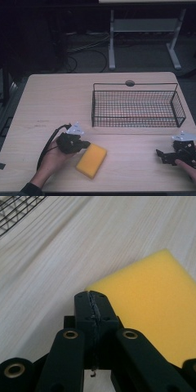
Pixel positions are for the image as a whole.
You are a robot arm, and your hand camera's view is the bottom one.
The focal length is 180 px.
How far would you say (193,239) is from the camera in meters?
0.191

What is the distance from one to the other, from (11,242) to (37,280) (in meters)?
0.045

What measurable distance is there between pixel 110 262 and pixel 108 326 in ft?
0.301

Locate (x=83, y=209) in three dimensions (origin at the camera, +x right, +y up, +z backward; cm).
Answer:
(-1.5, 8.6, -17.9)

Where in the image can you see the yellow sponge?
(165, 302)

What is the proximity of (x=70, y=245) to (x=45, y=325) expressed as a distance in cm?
7.6

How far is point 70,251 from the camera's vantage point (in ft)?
0.509

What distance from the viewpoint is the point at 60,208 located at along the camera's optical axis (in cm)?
17.3

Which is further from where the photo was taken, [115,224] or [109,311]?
[115,224]

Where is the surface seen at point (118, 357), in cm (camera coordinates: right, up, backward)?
(0.8, -2.5, -7.1)

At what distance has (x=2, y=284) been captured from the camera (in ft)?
0.426

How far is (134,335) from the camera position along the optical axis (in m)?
0.074

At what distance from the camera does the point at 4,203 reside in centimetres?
15.9

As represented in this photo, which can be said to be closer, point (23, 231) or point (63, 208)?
point (23, 231)

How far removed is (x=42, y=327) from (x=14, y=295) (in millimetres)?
34

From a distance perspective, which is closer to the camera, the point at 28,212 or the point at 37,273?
the point at 37,273

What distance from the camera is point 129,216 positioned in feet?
0.616

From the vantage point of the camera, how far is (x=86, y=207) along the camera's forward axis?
0.181 meters
